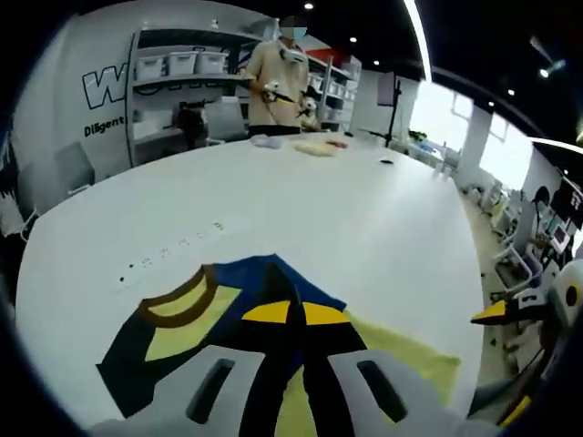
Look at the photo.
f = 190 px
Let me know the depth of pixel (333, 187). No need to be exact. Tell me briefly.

It's about 604mm away.

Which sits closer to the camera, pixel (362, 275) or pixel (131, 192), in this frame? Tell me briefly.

Looks like pixel (362, 275).

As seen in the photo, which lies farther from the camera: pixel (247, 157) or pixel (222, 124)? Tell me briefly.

My answer is pixel (222, 124).

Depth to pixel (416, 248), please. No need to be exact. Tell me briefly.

Its depth is about 395mm.

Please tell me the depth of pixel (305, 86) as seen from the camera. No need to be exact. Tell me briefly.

Estimated at 1197mm.

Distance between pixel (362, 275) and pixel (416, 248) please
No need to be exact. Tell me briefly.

192mm

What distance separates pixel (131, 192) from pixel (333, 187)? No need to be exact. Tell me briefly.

I'd say 649mm.

